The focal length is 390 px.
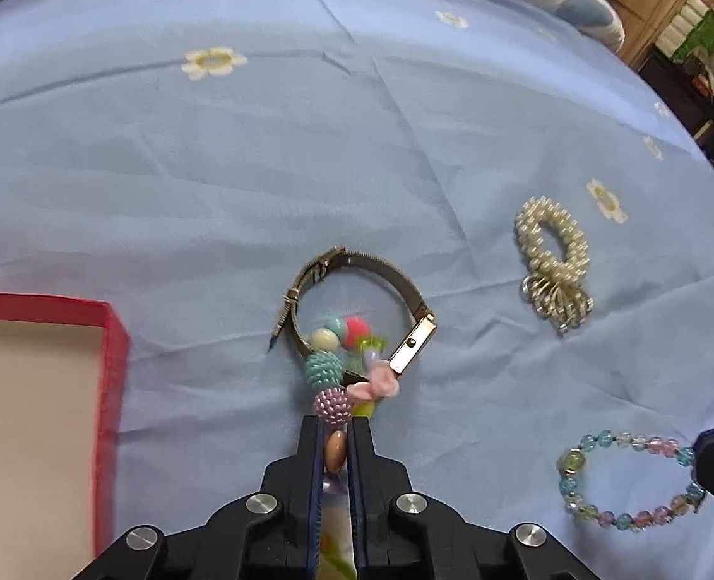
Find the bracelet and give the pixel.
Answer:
(629, 479)

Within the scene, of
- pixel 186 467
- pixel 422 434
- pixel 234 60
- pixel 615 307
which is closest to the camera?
pixel 186 467

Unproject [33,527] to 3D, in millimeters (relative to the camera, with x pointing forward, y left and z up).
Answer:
(83, 115, -82)

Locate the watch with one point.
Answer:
(364, 312)

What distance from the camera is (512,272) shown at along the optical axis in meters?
0.202

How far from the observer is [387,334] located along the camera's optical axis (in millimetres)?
162

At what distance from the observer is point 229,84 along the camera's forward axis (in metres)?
0.221

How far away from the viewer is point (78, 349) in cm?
12.2

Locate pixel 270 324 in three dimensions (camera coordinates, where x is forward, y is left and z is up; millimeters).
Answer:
(151, 34, -13)

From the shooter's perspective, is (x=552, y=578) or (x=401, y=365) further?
(x=401, y=365)

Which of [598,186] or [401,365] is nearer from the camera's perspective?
[401,365]

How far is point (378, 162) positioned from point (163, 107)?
0.135 m

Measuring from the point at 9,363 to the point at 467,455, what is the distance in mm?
195

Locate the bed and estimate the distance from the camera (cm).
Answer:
(162, 167), 17.6 cm

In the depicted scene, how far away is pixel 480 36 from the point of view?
0.401 m

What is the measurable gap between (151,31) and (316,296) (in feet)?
0.944

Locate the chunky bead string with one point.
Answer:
(333,401)

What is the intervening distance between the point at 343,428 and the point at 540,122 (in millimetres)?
327

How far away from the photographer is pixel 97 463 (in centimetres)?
8.8

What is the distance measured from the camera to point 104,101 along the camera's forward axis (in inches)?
7.54

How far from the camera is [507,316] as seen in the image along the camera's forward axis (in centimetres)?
18.6
